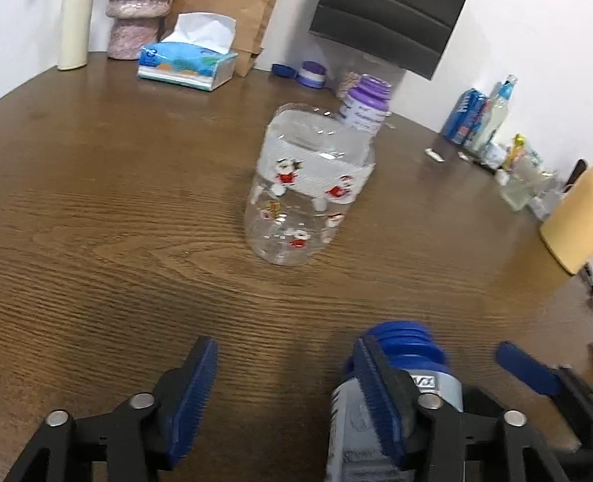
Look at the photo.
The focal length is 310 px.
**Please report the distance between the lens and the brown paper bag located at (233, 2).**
approximately 43.2cm

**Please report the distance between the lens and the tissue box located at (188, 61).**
approximately 37.3cm

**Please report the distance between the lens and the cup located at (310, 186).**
approximately 15.9cm

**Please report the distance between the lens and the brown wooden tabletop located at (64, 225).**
approximately 17.2cm

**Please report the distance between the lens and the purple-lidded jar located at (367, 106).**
approximately 37.4cm

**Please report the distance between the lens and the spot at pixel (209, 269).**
approximately 19.0cm

